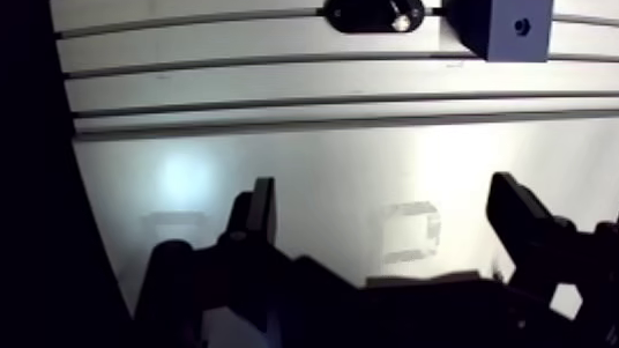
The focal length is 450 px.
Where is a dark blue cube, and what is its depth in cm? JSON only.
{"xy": [505, 20], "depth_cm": 39.3}
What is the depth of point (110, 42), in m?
0.45
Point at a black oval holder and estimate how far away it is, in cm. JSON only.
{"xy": [374, 13], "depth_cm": 44.0}
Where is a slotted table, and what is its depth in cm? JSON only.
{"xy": [282, 87], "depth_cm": 48.8}
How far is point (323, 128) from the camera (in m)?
0.50
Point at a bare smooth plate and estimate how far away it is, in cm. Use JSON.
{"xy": [317, 178], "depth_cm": 52.7}
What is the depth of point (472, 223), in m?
0.58
